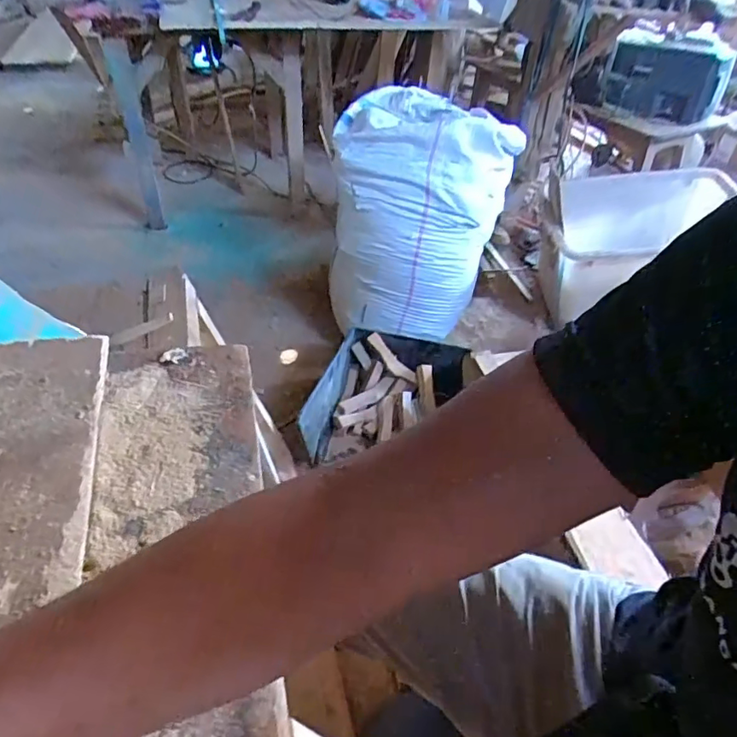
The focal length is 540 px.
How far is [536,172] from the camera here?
1.985 m

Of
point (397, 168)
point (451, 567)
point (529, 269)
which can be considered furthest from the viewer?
point (529, 269)

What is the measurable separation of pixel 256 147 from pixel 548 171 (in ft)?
4.135

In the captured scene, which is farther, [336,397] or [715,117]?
[715,117]

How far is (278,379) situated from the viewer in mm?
1681

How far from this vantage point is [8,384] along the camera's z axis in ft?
1.488

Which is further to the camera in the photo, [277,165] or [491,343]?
[277,165]

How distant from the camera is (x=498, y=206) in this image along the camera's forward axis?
56.55 inches

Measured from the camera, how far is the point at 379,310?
1535 millimetres

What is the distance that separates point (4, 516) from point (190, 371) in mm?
187

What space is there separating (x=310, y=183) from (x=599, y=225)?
1121mm

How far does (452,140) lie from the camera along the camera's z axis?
49.75 inches

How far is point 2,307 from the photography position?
3.765ft

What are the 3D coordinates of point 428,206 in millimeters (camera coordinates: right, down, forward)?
(149, -403, 1334)

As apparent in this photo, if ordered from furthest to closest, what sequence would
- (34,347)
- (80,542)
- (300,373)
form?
(300,373) → (34,347) → (80,542)

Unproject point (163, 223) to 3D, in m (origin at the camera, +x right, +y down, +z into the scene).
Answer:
(-0.770, -0.546, 2.018)

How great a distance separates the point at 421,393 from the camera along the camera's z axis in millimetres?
1453

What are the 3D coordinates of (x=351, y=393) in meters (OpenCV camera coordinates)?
(-0.047, 0.068, 1.454)

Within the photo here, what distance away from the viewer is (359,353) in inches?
59.35

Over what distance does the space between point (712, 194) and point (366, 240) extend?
3.735 ft

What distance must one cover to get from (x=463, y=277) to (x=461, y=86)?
146.8 centimetres

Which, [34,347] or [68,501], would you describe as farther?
[34,347]

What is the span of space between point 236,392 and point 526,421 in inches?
12.17
